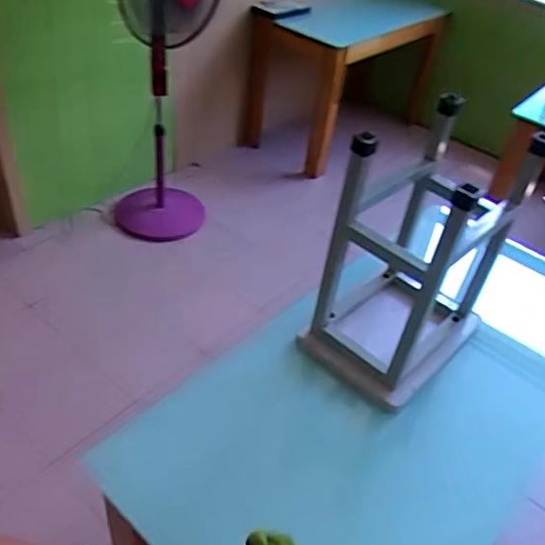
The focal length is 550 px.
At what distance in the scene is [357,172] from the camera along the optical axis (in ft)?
2.729

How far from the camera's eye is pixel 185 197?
8.268 ft

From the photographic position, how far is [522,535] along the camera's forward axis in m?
1.599

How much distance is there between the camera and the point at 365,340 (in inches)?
46.07

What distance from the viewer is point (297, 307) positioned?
42.31 inches

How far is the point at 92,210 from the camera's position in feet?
8.083

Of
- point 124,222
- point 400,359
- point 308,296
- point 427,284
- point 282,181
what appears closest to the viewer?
point 427,284

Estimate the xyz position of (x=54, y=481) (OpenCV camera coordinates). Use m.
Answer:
(-0.616, 0.589, 1.548)

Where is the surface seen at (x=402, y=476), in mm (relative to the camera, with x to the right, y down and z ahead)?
(316, 496, 1325)

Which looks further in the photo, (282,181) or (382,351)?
(282,181)

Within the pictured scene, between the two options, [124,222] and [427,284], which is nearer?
[427,284]

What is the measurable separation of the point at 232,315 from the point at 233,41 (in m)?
1.365

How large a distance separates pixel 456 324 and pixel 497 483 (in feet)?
2.722

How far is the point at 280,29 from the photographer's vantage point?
251.6 cm

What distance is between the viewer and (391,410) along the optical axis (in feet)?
3.253

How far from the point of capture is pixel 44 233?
92.71 inches

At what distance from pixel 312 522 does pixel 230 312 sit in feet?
3.706

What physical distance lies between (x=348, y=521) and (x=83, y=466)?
767mm

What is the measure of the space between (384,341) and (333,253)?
0.324 m

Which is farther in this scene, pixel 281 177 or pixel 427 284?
pixel 281 177

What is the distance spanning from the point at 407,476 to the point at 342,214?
791mm

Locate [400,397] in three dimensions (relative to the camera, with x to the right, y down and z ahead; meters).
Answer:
(0.231, 0.226, 0.988)

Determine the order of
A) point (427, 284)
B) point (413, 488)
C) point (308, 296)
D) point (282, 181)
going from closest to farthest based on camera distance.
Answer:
point (427, 284) → point (308, 296) → point (413, 488) → point (282, 181)
